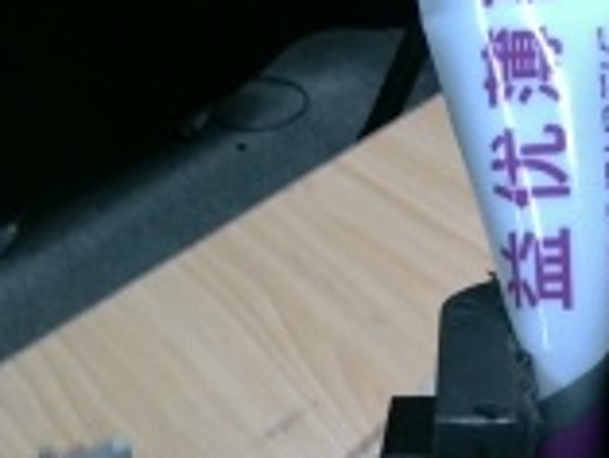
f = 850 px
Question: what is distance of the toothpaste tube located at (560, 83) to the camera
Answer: Around 7.8 centimetres.

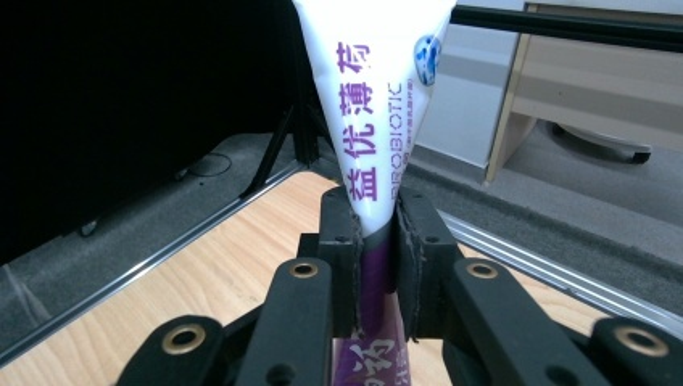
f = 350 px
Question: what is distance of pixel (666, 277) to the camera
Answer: Around 105.2 centimetres.

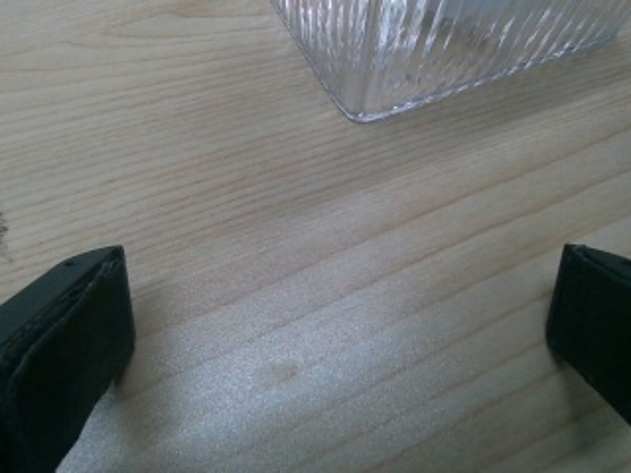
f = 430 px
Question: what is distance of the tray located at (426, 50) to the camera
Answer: Around 11.7 centimetres.

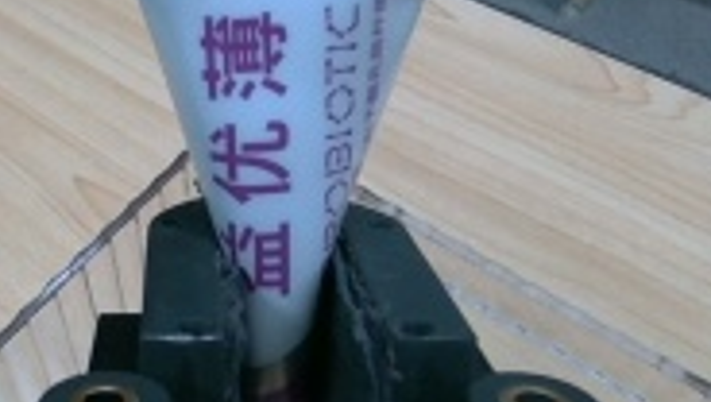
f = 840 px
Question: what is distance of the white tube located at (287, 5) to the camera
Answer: Around 7.1 centimetres.

